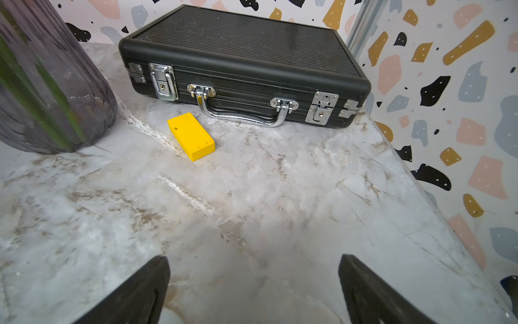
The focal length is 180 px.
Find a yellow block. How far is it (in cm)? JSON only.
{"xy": [191, 136], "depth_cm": 20.4}
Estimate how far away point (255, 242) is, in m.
0.160
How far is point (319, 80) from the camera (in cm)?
20.7
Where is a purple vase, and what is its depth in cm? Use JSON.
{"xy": [50, 84], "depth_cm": 14.5}
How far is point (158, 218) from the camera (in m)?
0.161
